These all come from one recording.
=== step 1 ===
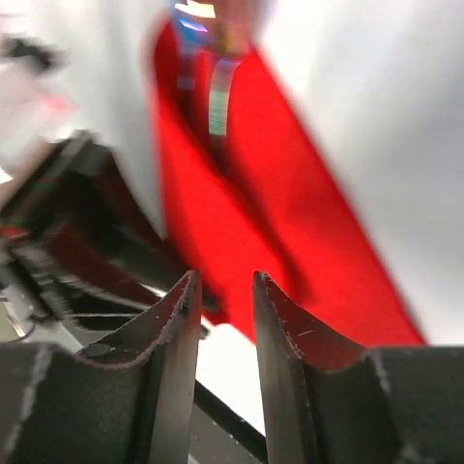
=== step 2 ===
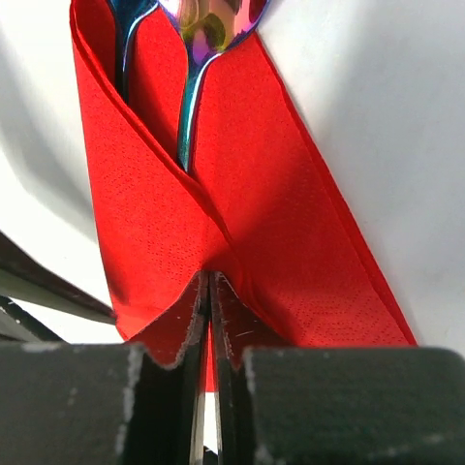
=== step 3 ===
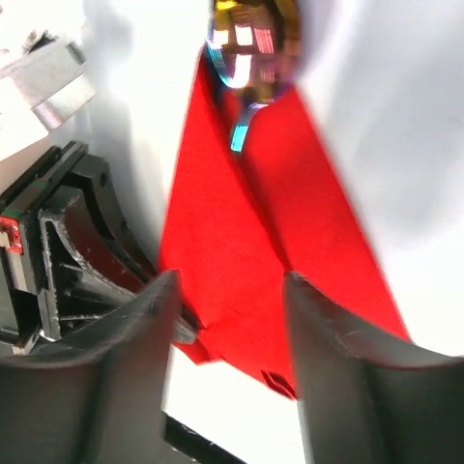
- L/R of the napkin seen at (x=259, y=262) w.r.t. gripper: right
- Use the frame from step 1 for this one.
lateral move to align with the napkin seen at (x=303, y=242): 36 millimetres right
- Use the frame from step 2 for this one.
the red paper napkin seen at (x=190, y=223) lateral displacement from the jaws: 5 millimetres left
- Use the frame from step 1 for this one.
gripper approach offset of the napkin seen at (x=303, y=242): 29 millimetres
